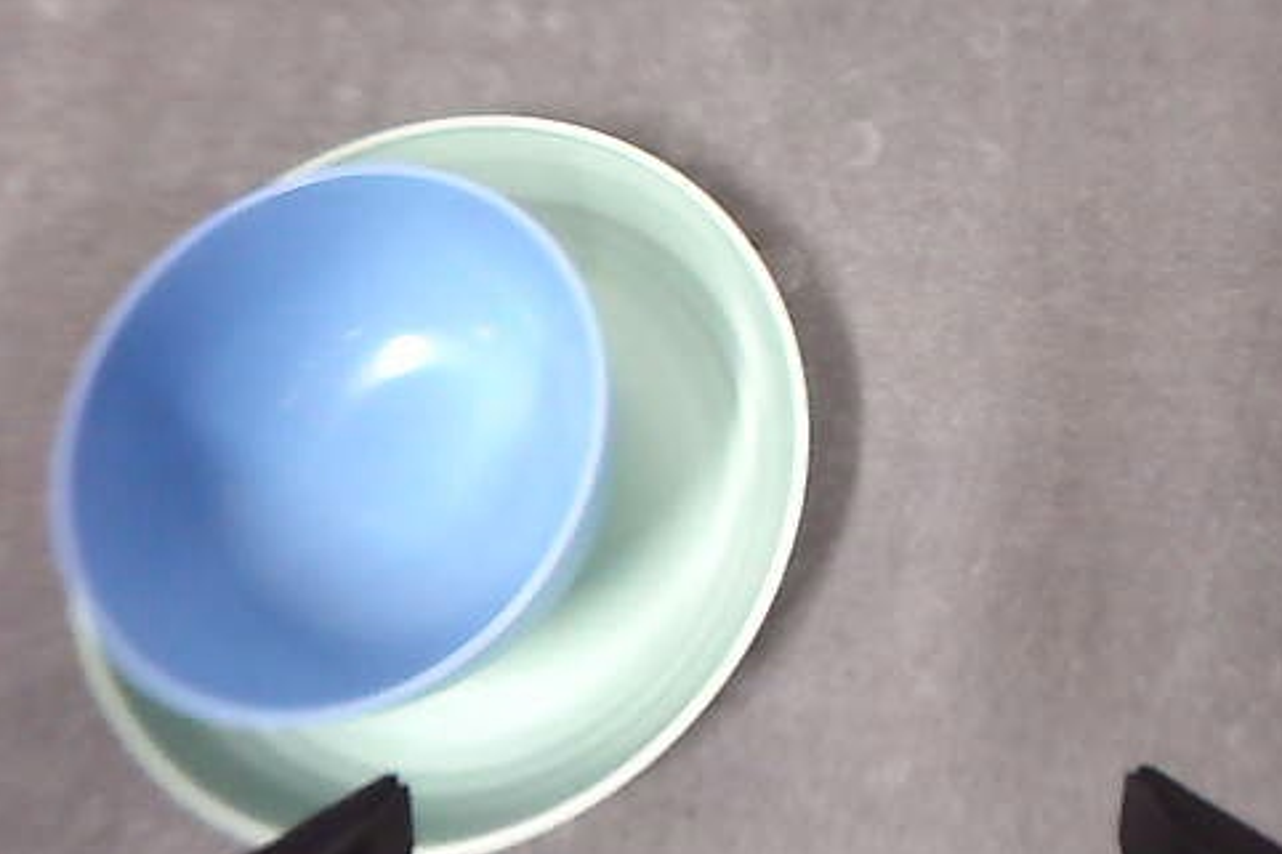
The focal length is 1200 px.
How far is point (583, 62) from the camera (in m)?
0.368
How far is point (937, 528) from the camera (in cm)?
30.7
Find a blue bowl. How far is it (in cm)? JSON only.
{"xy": [328, 453], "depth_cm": 33.9}
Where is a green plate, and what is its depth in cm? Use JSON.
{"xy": [546, 727], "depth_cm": 30.4}
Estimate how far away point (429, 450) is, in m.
0.335
